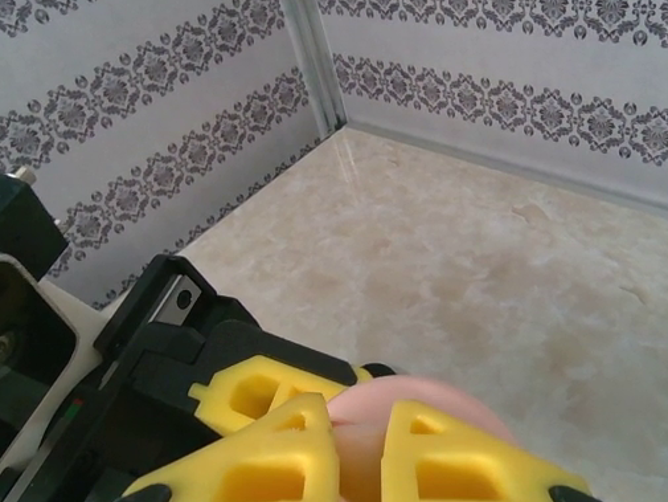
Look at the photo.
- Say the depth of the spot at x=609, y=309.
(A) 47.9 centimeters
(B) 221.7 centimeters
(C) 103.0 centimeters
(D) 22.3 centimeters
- (A)
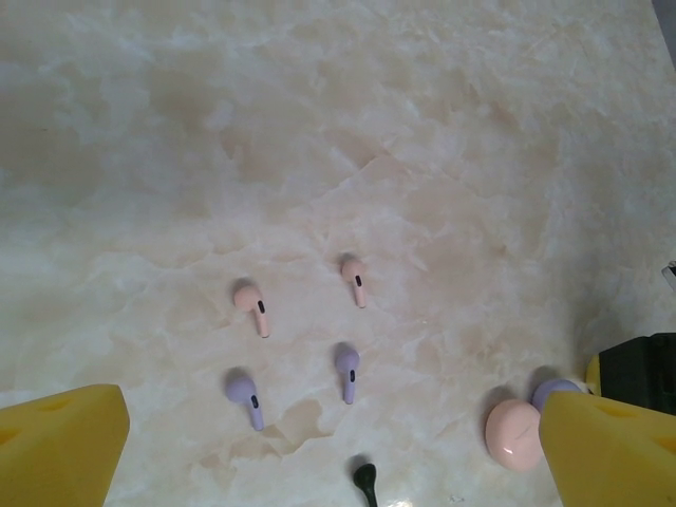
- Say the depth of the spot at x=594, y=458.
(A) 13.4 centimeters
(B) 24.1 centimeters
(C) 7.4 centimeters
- (C)
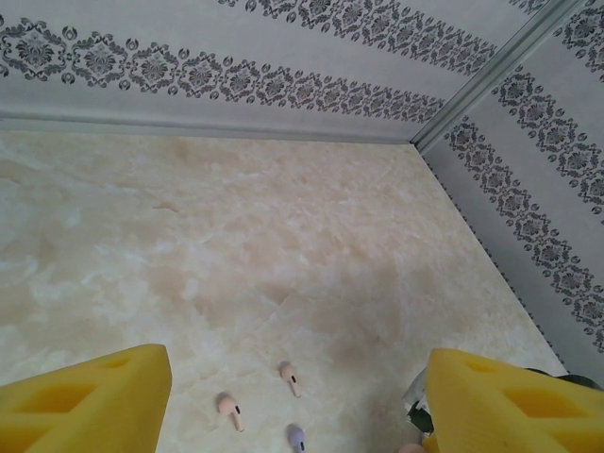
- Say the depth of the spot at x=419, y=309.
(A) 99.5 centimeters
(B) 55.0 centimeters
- (B)
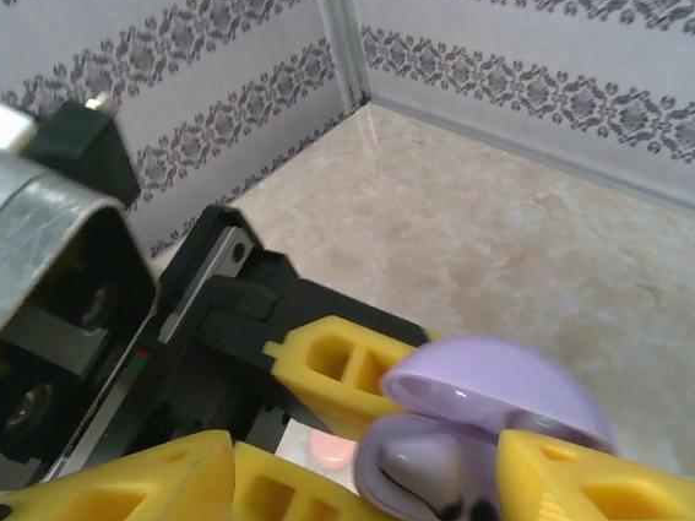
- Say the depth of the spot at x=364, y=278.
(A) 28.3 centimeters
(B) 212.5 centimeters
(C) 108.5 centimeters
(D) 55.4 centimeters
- (D)
